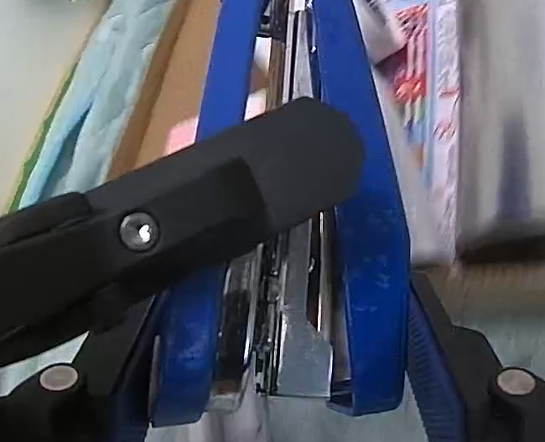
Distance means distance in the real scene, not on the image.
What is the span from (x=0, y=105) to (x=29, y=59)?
10.1cm

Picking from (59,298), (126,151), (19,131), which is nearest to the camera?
(59,298)

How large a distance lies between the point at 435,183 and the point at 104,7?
915mm

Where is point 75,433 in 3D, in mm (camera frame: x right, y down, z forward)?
(-32, 37, 77)

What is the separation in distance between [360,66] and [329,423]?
0.152 m

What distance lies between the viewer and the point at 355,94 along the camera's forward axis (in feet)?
0.390

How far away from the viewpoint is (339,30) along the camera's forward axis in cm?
12.5

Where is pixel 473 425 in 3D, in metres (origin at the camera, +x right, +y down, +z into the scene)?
(0.031, 0.034, 0.073)

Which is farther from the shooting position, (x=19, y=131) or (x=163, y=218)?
(x=19, y=131)

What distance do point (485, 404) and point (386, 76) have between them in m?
0.161

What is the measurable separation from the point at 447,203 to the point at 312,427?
11.5 centimetres

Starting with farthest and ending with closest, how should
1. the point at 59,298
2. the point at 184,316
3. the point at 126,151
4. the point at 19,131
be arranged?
1. the point at 19,131
2. the point at 126,151
3. the point at 184,316
4. the point at 59,298

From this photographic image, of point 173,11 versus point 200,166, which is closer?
point 200,166

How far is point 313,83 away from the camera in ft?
0.407

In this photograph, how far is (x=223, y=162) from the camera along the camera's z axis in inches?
3.00

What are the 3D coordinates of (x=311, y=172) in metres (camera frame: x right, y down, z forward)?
(0.006, -0.008, 0.081)

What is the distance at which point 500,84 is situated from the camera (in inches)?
4.45

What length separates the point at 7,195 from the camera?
799 mm

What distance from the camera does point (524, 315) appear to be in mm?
161

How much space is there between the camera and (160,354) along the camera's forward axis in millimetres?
97

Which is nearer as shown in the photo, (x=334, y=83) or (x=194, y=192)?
(x=194, y=192)

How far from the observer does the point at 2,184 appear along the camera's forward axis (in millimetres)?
792

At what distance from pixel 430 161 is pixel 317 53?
7.5 centimetres
